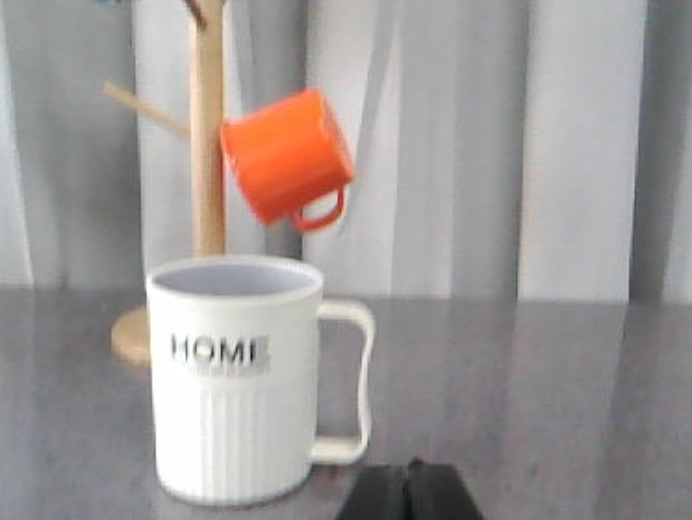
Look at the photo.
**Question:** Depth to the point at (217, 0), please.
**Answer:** 0.595 m.

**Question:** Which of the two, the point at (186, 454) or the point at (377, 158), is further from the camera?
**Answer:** The point at (377, 158).

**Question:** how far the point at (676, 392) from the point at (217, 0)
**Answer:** 0.382 m.

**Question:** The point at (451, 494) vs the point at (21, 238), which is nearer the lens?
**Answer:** The point at (451, 494).

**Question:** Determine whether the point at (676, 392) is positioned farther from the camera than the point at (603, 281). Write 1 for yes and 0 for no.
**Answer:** 0

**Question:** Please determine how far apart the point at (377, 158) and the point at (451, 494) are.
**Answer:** 0.647 m.

